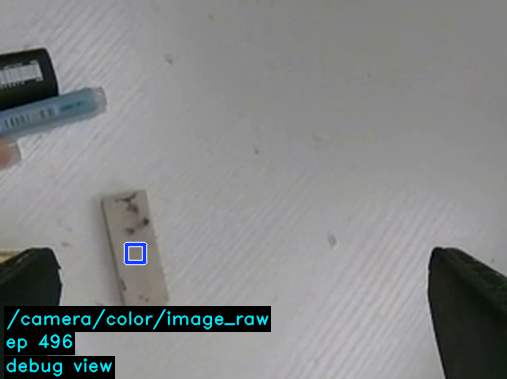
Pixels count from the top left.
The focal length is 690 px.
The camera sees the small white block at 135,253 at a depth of 31.6 centimeters.
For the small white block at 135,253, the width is 2.1 centimeters.
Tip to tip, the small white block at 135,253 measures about 5.6 centimeters.
